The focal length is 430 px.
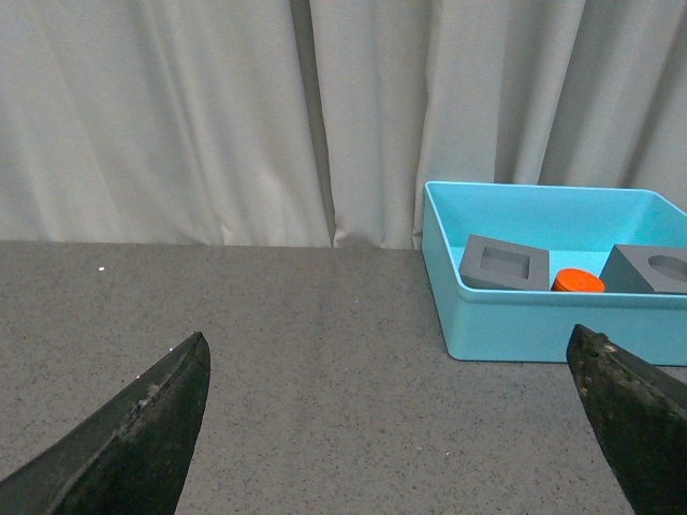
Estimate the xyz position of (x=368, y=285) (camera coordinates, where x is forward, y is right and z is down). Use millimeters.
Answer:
(563, 34, 29)

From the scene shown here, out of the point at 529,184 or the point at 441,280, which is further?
the point at 529,184

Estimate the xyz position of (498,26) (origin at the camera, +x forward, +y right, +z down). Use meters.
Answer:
(0.468, 0.171, -0.262)

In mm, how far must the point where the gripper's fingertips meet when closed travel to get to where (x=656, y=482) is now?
56

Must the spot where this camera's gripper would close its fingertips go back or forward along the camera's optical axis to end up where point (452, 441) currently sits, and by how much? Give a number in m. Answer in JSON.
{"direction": "forward", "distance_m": 0.275}

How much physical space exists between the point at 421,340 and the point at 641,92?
429 millimetres

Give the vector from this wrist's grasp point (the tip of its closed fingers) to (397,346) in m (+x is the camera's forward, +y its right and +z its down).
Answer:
(0.370, 0.050, 0.072)

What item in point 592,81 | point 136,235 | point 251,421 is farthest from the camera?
point 136,235

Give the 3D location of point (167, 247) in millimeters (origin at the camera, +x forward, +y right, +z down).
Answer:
(628, -257, -25)

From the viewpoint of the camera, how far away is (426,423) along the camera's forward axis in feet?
1.284

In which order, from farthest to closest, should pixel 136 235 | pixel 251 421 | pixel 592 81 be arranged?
pixel 136 235
pixel 592 81
pixel 251 421

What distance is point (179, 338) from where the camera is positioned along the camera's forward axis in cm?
47.4

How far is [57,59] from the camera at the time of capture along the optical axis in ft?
1.605

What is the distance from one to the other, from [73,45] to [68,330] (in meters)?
0.321

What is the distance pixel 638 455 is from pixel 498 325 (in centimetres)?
35.1

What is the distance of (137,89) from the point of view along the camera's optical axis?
51.0 cm

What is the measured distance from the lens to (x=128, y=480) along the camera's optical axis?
6.7 cm

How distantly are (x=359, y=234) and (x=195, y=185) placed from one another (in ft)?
0.781

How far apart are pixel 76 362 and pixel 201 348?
17.20 inches

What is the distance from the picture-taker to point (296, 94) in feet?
1.686

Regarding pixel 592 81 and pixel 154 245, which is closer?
pixel 592 81

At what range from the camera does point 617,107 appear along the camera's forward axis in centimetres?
54.0

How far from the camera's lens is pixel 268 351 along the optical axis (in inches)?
18.19

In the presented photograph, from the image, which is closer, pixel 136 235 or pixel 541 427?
pixel 541 427

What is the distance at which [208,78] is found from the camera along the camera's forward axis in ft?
1.687

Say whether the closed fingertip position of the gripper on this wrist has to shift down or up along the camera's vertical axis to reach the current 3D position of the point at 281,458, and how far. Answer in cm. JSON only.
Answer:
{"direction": "down", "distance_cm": 14.6}

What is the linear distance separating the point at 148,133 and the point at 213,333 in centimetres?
26.9
